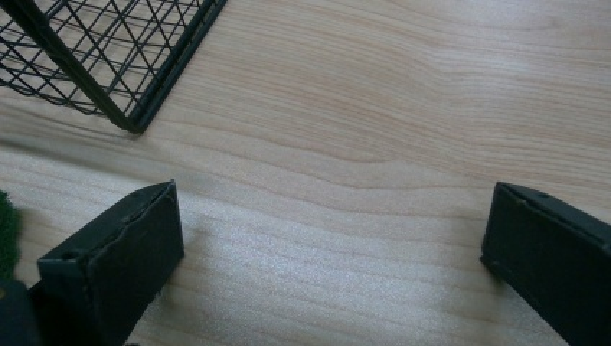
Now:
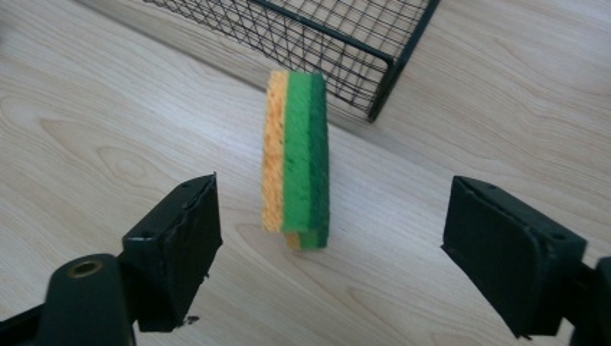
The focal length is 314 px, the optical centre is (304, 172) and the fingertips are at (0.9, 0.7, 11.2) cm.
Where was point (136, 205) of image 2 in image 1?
out of view
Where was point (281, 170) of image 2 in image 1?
out of view
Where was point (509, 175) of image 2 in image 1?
[429, 185]
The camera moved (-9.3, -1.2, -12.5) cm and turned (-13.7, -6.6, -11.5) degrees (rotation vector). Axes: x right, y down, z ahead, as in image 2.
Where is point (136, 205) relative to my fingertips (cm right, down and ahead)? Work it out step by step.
In image 1: out of view, so can't triangulate
Depth: about 23.0 cm
Right of the camera = (x - centre x) * depth / focal length = (136 - 304) * 23.0 / 314 = -12.3 cm
Down from the camera = (y - centre y) * depth / focal length = (205 - 172) * 23.0 / 314 = 2.4 cm
From the fingertips = (right, down, depth) - fingertips = (-12.3, 2.4, 23.0) - (0.9, 0.7, 11.2) = (-13.2, 1.7, 11.8) cm
Between the fingers? no
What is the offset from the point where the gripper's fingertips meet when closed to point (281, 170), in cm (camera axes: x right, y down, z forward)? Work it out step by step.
In image 1: out of view, so can't triangulate
Depth: about 12.8 cm
Right of the camera = (x - centre x) * depth / focal length = (281 - 304) * 12.8 / 314 = -0.9 cm
Down from the camera = (y - centre y) * depth / focal length = (170 - 172) * 12.8 / 314 = -0.1 cm
From the fingertips = (right, down, depth) - fingertips = (-0.9, -0.1, 12.8) - (0.9, 0.7, 11.2) = (-1.8, -0.8, 1.6) cm
Between the fingers? no
